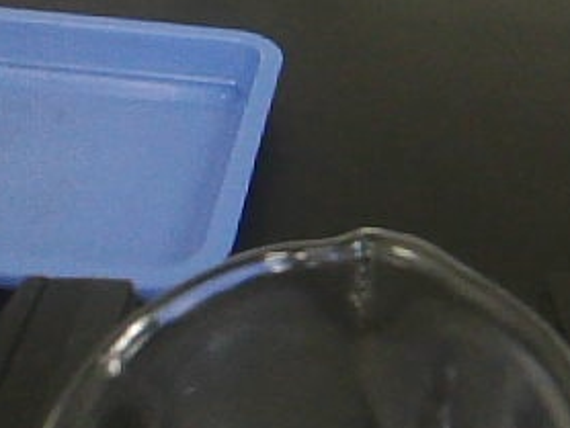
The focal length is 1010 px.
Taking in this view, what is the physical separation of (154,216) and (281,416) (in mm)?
450

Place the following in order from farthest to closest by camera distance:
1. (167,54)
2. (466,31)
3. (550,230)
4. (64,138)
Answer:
(466,31) > (167,54) > (64,138) > (550,230)

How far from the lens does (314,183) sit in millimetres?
589

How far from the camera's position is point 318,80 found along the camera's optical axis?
0.683m

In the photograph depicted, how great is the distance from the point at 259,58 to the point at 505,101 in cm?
16.8

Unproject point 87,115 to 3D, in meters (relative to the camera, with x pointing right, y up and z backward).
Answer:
(-0.123, 0.062, -0.637)

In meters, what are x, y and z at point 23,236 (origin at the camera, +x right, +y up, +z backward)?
(-0.135, -0.011, -0.543)

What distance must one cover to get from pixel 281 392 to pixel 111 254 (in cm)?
42.7

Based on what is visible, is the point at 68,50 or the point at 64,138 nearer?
the point at 64,138

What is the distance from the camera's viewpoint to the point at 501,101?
670mm

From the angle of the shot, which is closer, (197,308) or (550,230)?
(197,308)

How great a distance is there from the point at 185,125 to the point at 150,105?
0.103 ft

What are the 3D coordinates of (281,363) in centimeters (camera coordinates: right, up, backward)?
(0.0, -1.6, -11.6)

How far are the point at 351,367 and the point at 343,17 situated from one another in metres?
0.667

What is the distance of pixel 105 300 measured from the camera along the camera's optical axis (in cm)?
11.3

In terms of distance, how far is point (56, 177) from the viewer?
1.921 ft

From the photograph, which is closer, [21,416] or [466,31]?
[21,416]

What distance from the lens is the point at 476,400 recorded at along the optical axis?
110 millimetres

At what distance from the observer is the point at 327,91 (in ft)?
2.209

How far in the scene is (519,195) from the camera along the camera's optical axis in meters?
0.588

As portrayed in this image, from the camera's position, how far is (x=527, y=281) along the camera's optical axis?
20.78 inches

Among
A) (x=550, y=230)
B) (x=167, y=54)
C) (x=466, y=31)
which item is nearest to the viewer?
(x=550, y=230)

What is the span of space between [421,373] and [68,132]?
1.747ft
